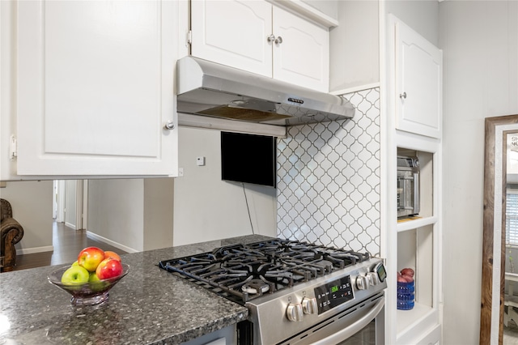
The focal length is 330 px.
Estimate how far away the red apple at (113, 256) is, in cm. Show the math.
Edge pixels: (104, 254), (120, 257)
Real size ≈ 5.6 cm
Apparent size = √((120 − 104)² + (257 − 254)²) = 16 px
Depth = focal length × real size / apparent size = 330 × 5.6 / 16 = 115.5 cm
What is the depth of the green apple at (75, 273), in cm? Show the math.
Edge pixels: (61, 277), (89, 275)
Real size ≈ 8.5 cm
Apparent size = √((89 − 61)² + (277 − 275)²) = 28 px
Depth = focal length × real size / apparent size = 330 × 8.5 / 28 = 100.2 cm
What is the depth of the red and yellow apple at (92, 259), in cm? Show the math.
Edge pixels: (98, 247), (83, 267)
Real size ≈ 7.8 cm
Apparent size = √((98 − 83)² + (267 − 247)²) = 25 px
Depth = focal length × real size / apparent size = 330 × 7.8 / 25 = 103.0 cm
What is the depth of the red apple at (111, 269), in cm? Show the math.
Edge pixels: (95, 269), (123, 269)
Real size ≈ 8.5 cm
Apparent size = 123 − 95 = 28 px
Depth = focal length × real size / apparent size = 330 × 8.5 / 28 = 100.2 cm
